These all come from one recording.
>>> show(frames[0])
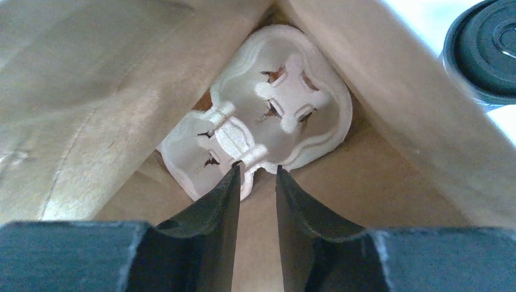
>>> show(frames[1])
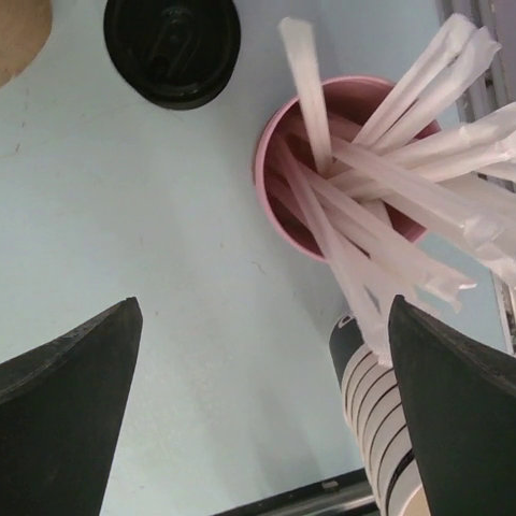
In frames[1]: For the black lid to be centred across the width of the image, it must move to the right.
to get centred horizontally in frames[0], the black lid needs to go left.
